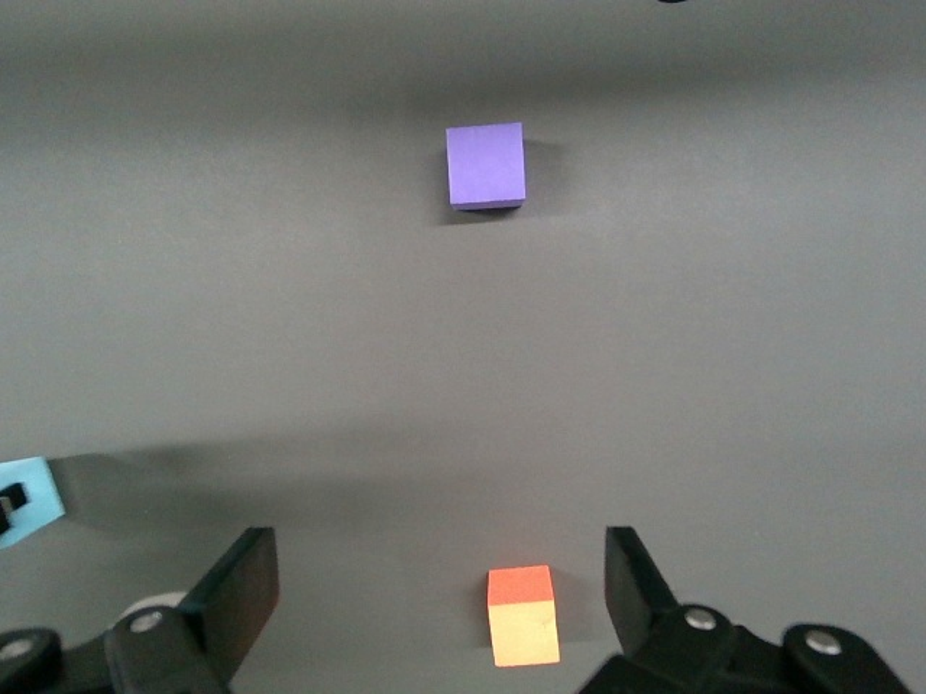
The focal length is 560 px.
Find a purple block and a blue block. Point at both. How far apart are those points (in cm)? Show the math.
Purple block: at (483, 152), depth: about 45.3 cm
Blue block: at (44, 506), depth: about 54.2 cm
Offset across the image: about 53.0 cm
Depth offset = 54.2 - 45.3 = 8.9 cm
Distance = sqrt(offset across the image^2 + depth offset^2) = sqrt(53.0^2 + 8.9^2) = 53.7 cm
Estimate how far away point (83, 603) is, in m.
0.590
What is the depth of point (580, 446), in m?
0.540
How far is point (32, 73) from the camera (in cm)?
51.0
